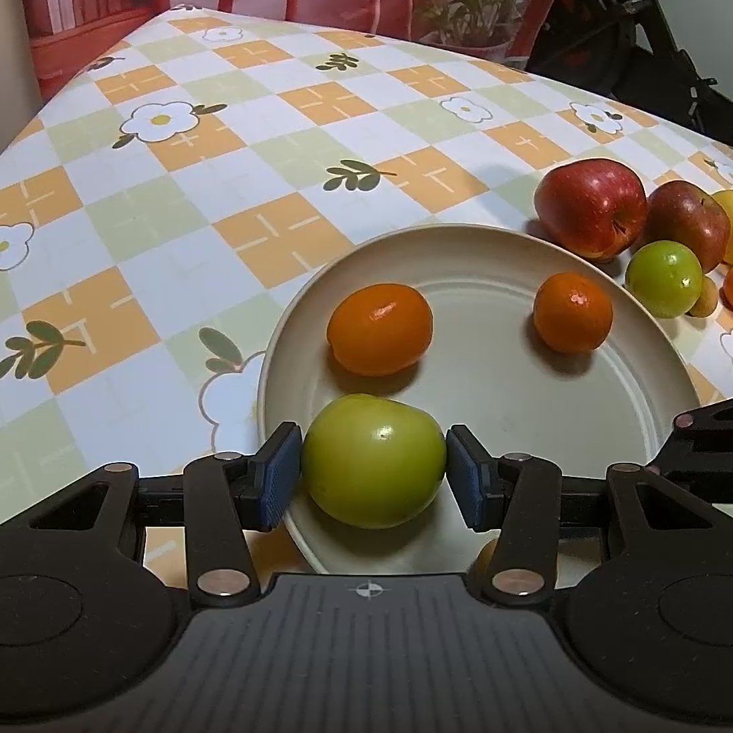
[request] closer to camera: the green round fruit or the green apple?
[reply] the green round fruit
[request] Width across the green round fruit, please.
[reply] approximately 44 millimetres
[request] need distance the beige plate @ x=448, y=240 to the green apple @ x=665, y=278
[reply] approximately 124 millimetres
